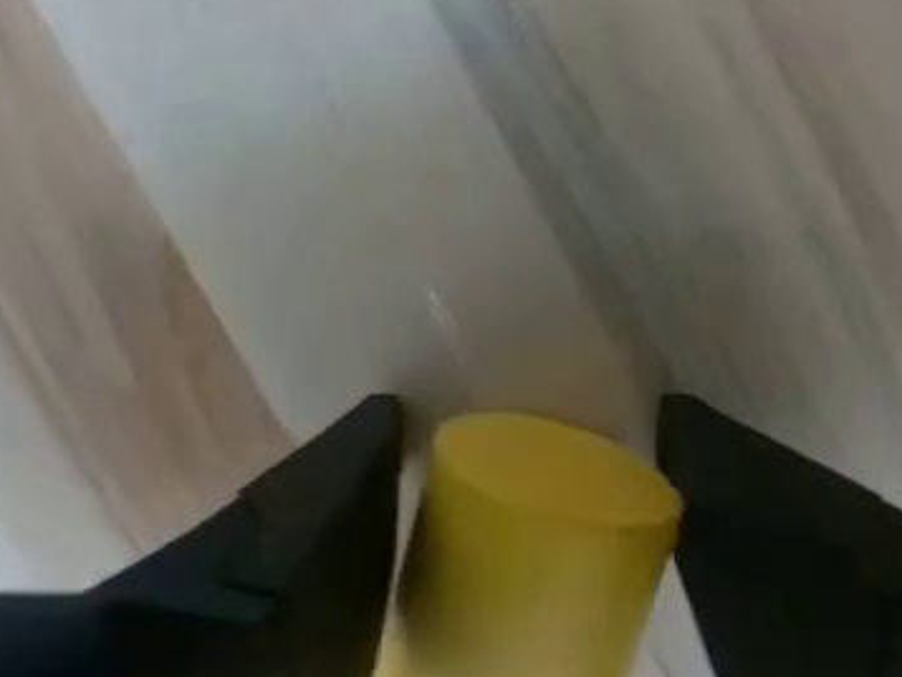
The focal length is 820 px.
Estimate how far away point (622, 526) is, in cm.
8.2
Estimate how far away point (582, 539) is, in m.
0.081
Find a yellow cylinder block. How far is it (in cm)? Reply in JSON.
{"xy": [544, 526], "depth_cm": 8.1}
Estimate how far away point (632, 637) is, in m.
0.089
